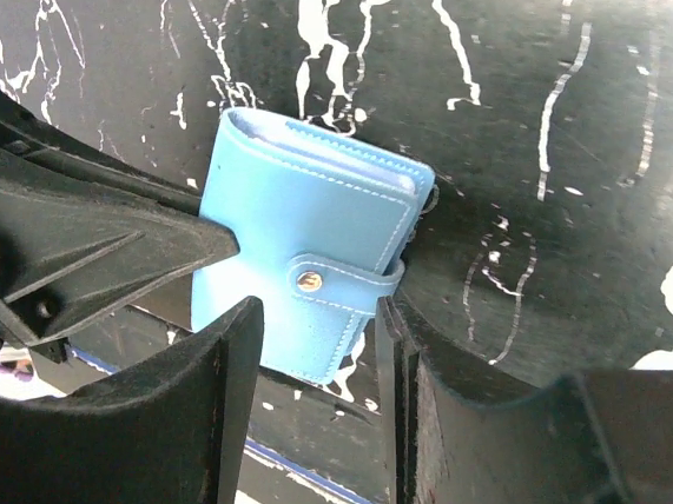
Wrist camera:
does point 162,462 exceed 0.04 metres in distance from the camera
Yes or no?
yes

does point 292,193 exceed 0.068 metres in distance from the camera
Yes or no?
yes

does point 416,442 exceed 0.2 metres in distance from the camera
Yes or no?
no

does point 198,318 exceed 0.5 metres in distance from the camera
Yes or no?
no

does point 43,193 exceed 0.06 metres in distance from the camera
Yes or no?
yes

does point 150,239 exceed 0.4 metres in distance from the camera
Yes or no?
no

